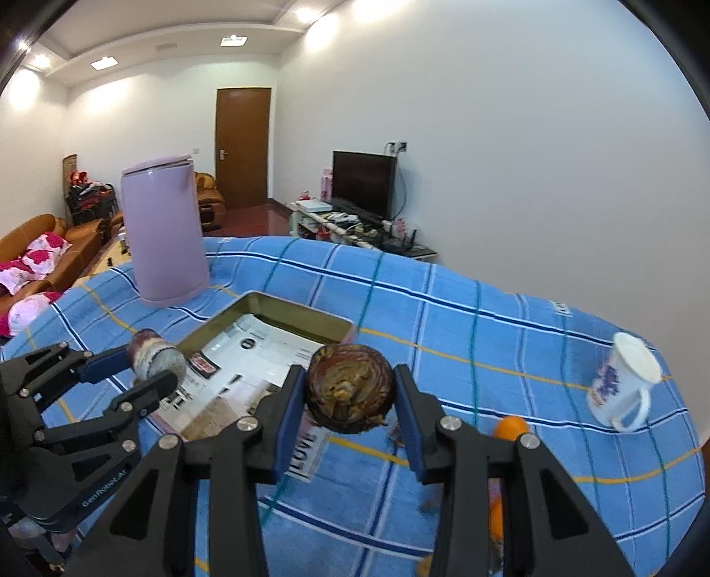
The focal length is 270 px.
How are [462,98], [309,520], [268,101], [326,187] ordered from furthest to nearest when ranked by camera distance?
[268,101]
[326,187]
[462,98]
[309,520]

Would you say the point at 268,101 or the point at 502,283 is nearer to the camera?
the point at 502,283

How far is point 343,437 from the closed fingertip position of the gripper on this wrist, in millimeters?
125

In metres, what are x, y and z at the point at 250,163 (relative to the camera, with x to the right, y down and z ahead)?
(-1.569, -2.276, 3.798)

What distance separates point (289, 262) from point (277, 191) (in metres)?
4.016

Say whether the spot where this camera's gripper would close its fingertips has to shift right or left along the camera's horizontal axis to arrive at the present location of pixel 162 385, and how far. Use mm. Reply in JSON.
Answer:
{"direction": "left", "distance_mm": 119}

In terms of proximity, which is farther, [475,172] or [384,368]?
[475,172]

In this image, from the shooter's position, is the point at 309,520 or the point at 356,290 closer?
the point at 309,520

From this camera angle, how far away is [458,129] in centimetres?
122.0

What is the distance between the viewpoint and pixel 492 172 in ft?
3.752

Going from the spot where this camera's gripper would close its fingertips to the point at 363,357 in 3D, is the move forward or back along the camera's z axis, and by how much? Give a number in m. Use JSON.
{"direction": "back", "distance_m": 0.020}

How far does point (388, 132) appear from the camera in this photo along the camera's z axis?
169.1 cm

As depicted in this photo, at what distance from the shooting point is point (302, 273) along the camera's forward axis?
1.359 ft

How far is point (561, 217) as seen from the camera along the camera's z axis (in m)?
0.898

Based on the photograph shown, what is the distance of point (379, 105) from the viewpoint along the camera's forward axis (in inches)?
65.77

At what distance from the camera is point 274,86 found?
10.689ft

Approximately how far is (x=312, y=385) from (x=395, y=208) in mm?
1903

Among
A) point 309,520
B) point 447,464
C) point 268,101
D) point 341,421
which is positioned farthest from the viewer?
point 268,101

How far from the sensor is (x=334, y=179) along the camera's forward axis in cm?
217.1

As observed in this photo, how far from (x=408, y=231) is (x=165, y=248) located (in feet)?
5.011

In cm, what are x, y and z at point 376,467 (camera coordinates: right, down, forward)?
(2.4, 13.7, 19.8)

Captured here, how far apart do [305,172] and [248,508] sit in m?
3.369

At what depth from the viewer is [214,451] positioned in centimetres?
6.0

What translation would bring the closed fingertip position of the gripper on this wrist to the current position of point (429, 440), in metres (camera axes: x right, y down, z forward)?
(0.023, 0.003, -0.060)

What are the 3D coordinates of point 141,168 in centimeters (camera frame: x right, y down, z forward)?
(-28.4, -18.7, 26.0)

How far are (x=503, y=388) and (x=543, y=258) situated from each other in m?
1.105

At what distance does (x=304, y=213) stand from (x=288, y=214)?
1.518 m
